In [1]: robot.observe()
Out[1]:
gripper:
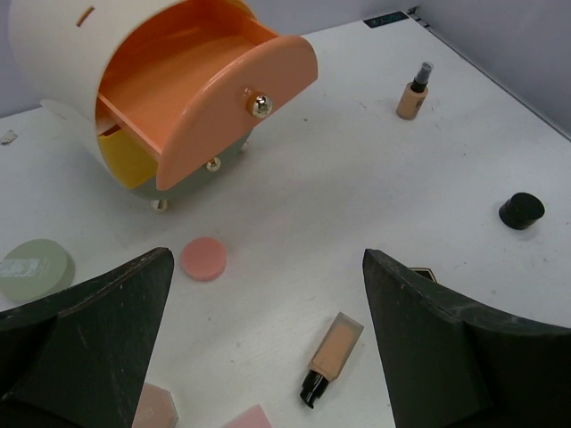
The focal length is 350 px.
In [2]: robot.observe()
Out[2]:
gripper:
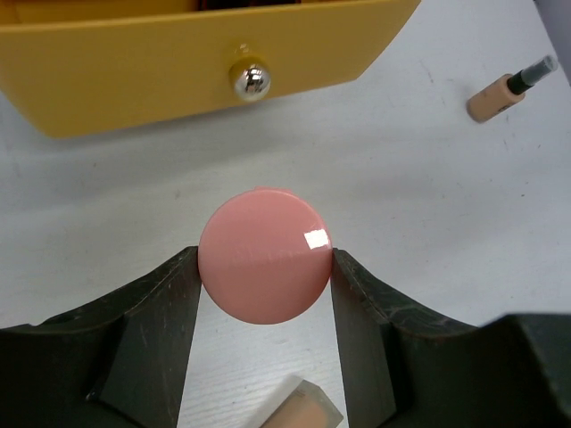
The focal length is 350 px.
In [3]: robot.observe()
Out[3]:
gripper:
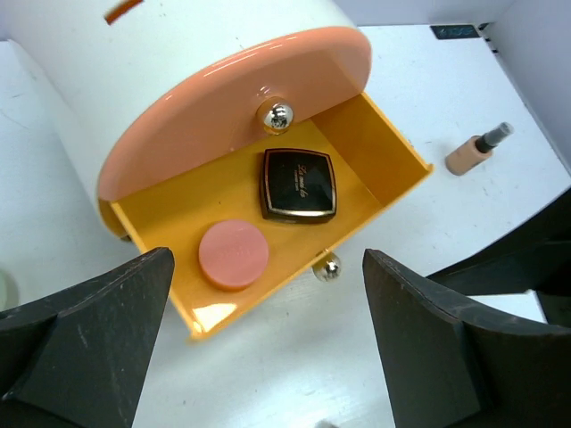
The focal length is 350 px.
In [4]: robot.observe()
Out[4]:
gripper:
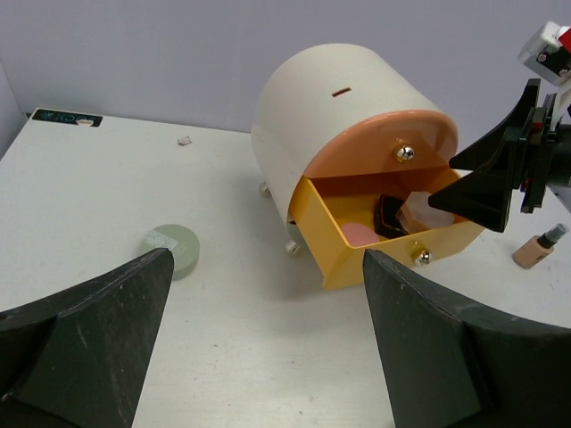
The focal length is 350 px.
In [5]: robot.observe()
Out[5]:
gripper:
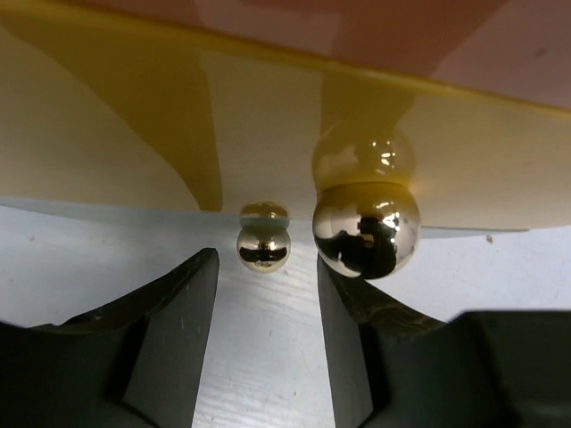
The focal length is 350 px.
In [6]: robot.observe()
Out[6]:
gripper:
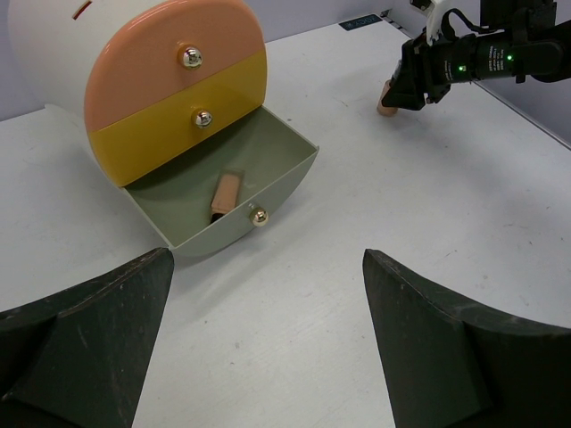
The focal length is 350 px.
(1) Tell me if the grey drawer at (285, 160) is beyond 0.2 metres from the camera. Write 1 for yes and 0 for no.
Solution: 1
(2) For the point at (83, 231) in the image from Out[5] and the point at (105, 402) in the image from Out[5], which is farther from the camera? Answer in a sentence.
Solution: Of the point at (83, 231) in the image from Out[5] and the point at (105, 402) in the image from Out[5], the one farther from the camera is the point at (83, 231) in the image from Out[5].
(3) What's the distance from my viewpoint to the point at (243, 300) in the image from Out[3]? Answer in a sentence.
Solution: The distance from the camera to the point at (243, 300) in the image from Out[3] is 0.276 metres.
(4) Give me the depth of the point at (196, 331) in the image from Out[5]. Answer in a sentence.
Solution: Relative to the camera, the point at (196, 331) in the image from Out[5] sits at a depth of 0.114 metres.
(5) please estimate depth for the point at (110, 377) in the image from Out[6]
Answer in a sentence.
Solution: The depth at the point at (110, 377) in the image from Out[6] is 0.098 metres.
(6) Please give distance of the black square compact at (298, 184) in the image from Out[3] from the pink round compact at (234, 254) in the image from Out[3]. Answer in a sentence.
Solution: The Euclidean distance from the black square compact at (298, 184) in the image from Out[3] to the pink round compact at (234, 254) in the image from Out[3] measures 0.084 metres.
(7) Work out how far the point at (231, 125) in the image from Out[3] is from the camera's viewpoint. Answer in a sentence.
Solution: The depth at the point at (231, 125) in the image from Out[3] is 0.210 metres.
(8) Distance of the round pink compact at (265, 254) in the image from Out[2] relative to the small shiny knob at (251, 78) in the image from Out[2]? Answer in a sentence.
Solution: Measured in 3D, the distance from the small shiny knob at (251, 78) in the image from Out[2] to the round pink compact at (265, 254) in the image from Out[2] is 0.101 metres.
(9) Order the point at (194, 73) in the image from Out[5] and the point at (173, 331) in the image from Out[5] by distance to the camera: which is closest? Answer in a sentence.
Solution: Of the two, the point at (194, 73) in the image from Out[5] and the point at (173, 331) in the image from Out[5], the one nearest the camera is the point at (194, 73) in the image from Out[5].
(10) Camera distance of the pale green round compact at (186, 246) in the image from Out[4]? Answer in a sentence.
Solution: The camera sees the pale green round compact at (186, 246) in the image from Out[4] at a depth of 0.467 metres.
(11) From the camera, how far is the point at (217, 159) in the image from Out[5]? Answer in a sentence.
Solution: The point at (217, 159) in the image from Out[5] appears at a camera distance of 0.091 metres.
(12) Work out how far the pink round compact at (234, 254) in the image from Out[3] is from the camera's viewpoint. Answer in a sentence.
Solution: Seen from the camera, the pink round compact at (234, 254) in the image from Out[3] lies at a depth of 0.274 metres.
